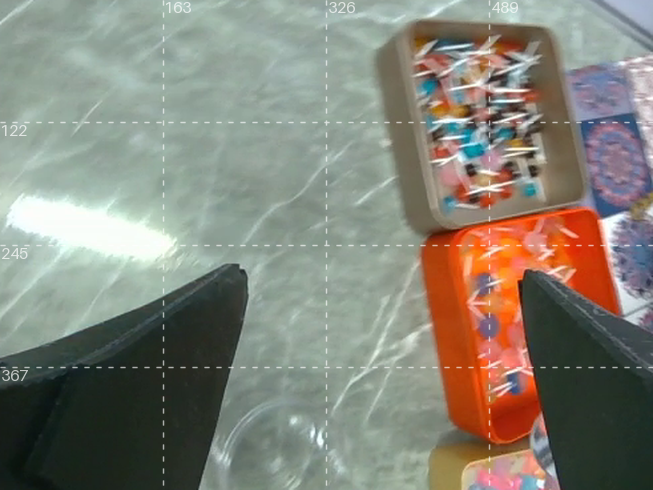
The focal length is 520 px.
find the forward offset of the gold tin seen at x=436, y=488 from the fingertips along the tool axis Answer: 2.3 centimeters
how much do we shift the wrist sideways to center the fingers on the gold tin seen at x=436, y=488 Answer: right: 3.4 centimeters
